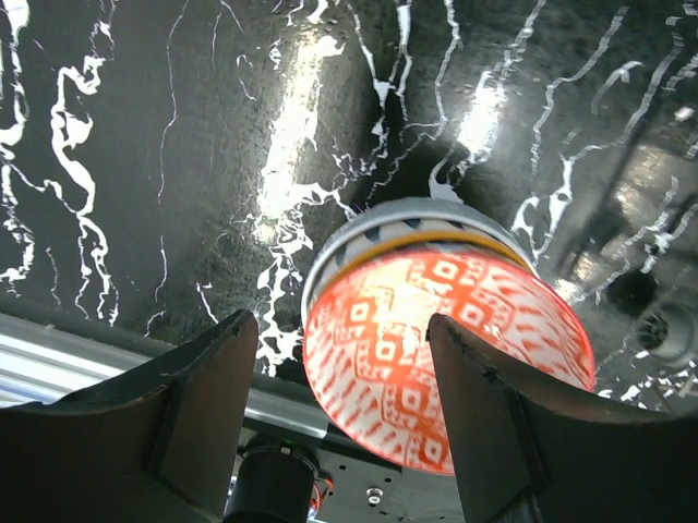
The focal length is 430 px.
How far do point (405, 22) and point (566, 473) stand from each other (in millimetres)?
203

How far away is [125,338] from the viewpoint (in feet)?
1.058

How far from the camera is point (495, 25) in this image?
0.199m

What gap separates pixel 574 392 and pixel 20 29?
295 millimetres

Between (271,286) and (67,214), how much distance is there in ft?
0.453

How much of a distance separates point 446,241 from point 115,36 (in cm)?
19.9

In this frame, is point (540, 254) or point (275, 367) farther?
point (275, 367)

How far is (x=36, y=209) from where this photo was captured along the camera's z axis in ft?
0.889

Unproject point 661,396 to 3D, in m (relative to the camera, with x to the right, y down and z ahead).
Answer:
(0.221, 0.093, 0.299)

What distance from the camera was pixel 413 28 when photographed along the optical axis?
20.3cm

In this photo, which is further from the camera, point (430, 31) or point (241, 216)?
point (241, 216)

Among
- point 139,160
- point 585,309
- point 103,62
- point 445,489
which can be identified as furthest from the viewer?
point 445,489

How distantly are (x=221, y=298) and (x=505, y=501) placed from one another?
0.242 metres

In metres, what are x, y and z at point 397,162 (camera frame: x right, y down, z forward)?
(0.026, -0.057, 0.235)

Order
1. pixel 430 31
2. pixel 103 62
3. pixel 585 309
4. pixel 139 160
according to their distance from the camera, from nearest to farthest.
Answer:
pixel 430 31 → pixel 103 62 → pixel 139 160 → pixel 585 309

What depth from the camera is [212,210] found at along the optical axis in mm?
260

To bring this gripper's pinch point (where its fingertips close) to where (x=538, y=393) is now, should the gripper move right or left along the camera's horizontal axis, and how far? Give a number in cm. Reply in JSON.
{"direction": "right", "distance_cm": 3.7}

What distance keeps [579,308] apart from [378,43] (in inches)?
7.92

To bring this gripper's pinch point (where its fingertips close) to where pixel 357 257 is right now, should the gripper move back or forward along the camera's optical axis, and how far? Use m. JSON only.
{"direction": "forward", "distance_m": 0.024}

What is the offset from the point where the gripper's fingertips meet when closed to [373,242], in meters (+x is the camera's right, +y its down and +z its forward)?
(0.011, -0.029, 0.026)

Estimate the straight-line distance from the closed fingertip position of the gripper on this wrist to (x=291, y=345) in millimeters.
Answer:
168

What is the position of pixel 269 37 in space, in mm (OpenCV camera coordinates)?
(-40, -114, 210)

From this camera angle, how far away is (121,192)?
25.9cm

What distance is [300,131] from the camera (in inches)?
9.12

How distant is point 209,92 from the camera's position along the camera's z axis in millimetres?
226

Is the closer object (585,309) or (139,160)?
(139,160)

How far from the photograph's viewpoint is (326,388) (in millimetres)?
201
